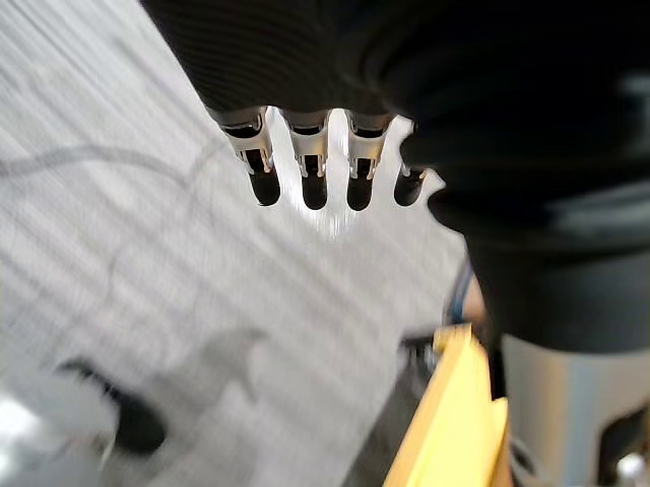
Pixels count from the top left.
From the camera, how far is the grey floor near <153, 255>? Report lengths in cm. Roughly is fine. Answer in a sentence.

From where the picture was taken, the grey floor near <153, 255> is about 52 cm away.

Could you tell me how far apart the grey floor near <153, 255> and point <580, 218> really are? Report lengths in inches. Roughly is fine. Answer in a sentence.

In the real scene, the grey floor near <153, 255> and point <580, 218> are separated by 23 in, point to point.

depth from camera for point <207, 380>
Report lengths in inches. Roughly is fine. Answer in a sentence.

Point <207, 380> sits 20 in from the camera.

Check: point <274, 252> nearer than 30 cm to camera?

No.

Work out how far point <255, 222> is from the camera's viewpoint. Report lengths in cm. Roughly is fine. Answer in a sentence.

The z-distance from the camera to point <255, 222> is 63 cm.

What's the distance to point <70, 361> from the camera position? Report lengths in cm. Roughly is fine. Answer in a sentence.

The camera sees point <70, 361> at a depth of 43 cm.

